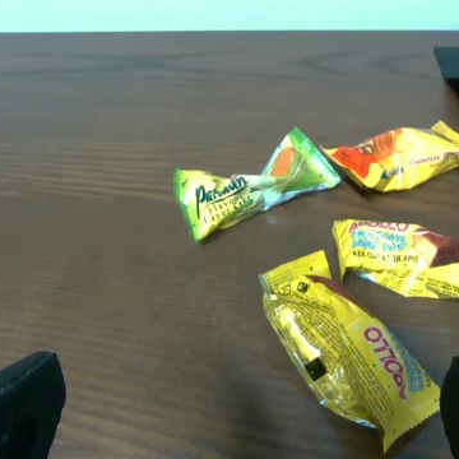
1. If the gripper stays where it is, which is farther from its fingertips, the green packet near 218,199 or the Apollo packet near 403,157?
the Apollo packet
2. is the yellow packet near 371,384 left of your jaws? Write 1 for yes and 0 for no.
0
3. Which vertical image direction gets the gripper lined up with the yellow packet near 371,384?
down
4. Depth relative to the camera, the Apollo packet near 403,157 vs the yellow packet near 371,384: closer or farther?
farther
